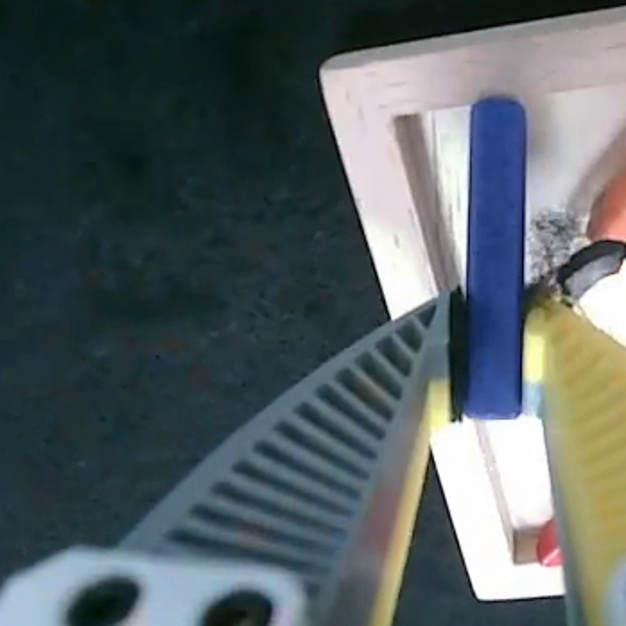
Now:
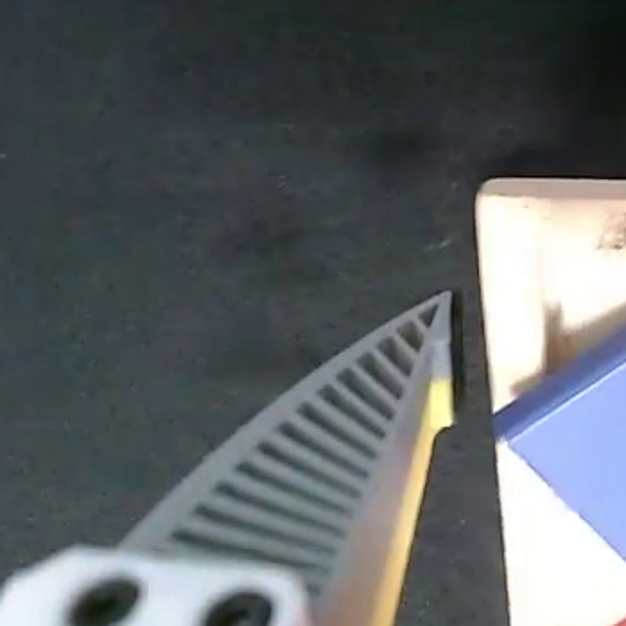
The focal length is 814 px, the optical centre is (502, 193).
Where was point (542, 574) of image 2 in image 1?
[479, 476]
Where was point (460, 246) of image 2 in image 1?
[314, 141]
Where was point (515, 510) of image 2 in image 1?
hidden
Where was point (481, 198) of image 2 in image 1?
[324, 79]
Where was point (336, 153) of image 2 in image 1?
[157, 60]
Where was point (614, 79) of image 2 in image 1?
out of view
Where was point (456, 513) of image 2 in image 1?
hidden
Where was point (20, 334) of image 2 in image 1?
out of view
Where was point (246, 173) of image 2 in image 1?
[65, 102]
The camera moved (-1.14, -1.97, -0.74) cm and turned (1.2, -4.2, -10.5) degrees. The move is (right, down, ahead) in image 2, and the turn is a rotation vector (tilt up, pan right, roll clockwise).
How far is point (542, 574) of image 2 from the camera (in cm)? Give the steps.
Same point in image 1: (479, 476)
Lens distortion: small
Corrected for the turn = (479, 476) rotated by (-1.2, 4.2, 10.5) degrees = (485, 491)
Disparity in y = 491 - 574 = -83 px
Pixels from centre = 491 - 193 = 298 px
Depth = (focal length × move down - pixels from centre × move ahead) / disparity = (814 × (-1.97) - 298 × (-0.74)) / (-83) = (-1603.58 - (-220.52)) / (-83) = -1383.06 / (-83) = 16.7 cm
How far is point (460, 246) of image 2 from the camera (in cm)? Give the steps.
Same point in image 1: (314, 141)
Lens distortion: small
Corrected for the turn = (314, 141) rotated by (-1.2, 4.2, 10.5) degrees = (387, 131)
Disparity in y = 131 - 246 = -115 px
Pixels from centre = 131 - 193 = -62 px
Depth = (focal length × move down - pixels from centre × move ahead) / disparity = (814 × (-1.97) - (-62) × (-0.74)) / (-115) = (-1603.58 - 45.88) / (-115) = -1649.46 / (-115) = 14.3 cm
